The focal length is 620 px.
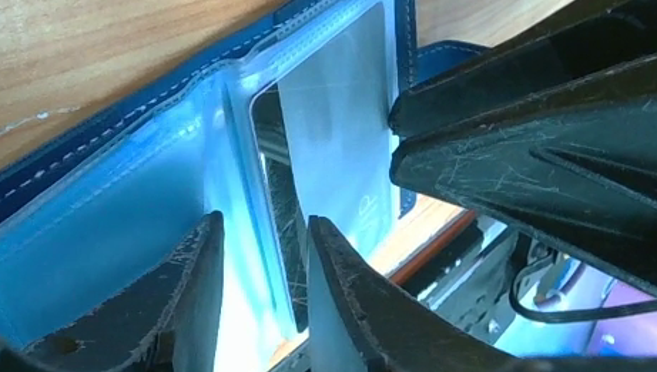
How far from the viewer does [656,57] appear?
14.1 cm

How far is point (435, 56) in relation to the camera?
0.21 metres

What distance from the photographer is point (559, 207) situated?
0.549 ft

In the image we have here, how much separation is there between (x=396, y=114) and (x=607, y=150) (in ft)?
0.19

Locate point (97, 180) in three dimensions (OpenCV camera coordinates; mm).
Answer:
(-46, -1, 119)

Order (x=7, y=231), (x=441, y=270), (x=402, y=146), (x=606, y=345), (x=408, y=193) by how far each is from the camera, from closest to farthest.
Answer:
(x=7, y=231)
(x=402, y=146)
(x=408, y=193)
(x=441, y=270)
(x=606, y=345)

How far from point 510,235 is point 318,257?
27.6cm

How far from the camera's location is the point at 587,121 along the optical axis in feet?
0.47

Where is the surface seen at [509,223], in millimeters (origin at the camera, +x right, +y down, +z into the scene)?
(47, 10, 169)

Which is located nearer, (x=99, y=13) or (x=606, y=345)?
(x=99, y=13)

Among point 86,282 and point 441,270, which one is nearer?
point 86,282

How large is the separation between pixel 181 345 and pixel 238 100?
0.242 feet

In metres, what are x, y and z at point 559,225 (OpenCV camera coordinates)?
(0.061, 0.010, 0.170)

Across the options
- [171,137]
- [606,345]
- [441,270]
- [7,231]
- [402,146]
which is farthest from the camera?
[606,345]

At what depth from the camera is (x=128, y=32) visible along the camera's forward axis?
11.5cm

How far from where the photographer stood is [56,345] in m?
0.07

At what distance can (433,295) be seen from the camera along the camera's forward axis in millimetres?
310

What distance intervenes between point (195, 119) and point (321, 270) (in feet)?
0.15

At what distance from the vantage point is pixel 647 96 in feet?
0.45

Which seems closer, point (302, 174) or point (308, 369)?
point (302, 174)

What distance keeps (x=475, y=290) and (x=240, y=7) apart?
10.32 inches

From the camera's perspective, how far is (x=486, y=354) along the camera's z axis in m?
0.08

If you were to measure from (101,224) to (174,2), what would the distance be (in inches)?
1.89
